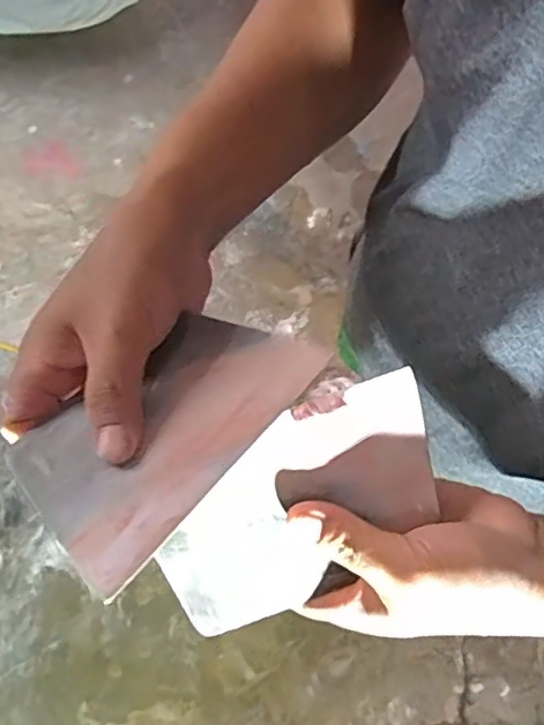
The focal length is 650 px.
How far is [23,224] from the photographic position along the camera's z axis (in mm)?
1671

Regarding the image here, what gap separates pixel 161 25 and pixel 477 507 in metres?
1.743

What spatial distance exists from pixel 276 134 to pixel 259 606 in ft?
0.831

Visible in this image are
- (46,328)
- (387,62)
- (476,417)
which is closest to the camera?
(46,328)

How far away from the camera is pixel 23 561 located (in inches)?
57.57

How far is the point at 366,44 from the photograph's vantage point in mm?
375

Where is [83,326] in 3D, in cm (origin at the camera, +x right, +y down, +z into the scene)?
(-8.4, -1.7, 30.2)

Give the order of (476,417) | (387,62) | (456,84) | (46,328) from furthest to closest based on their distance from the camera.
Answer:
(387,62) → (476,417) → (46,328) → (456,84)

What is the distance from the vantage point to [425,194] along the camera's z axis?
32.8cm

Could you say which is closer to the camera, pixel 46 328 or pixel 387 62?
pixel 46 328

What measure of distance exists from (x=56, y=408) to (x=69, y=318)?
0.146ft

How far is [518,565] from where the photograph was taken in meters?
0.286

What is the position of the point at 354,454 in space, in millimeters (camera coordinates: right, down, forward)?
(39, 42, 299)

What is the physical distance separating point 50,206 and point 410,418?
157.5 centimetres

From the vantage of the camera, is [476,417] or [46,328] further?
[476,417]

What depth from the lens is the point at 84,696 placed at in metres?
1.376

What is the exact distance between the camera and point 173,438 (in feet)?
0.968

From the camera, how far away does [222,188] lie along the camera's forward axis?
353 mm

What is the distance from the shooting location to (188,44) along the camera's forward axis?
172.9 centimetres

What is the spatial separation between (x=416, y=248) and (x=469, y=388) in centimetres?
8.2

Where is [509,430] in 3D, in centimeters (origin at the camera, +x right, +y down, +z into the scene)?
(12.8, 3.5, 34.0)

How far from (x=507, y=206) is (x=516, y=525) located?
0.503ft
